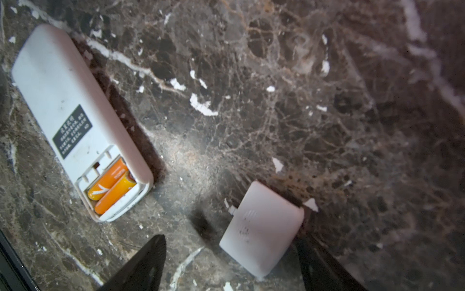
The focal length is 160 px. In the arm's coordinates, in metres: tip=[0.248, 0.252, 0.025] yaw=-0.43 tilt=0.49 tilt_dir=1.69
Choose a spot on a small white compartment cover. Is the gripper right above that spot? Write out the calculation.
Small white compartment cover: pixel (261, 227)
Where the gripper would land: (232, 236)
Gap right in the picture ≈ 0.018 m
Gap up in the picture ≈ 0.008 m
Picture right, in the arm's axes = (cos(yaw), sin(yaw)) = (cos(-0.43), sin(-0.43)) = (0.909, -0.417)
Picture up, in the arm's axes = (-sin(yaw), cos(yaw)) = (0.417, 0.909)
Move = gap right · picture right + gap up · picture up = 0.018 · (0.909, -0.417) + 0.008 · (0.417, 0.909) = (0.020, 0.000) m
New position = tip + move = (0.248, 0.252) + (0.020, 0.000) = (0.268, 0.252) m
Distance to move = √(0.020² + 0.000²) = 0.02000 m
Lined up (within 0.02 m)? 0.02000 ≥ 0.02, so no
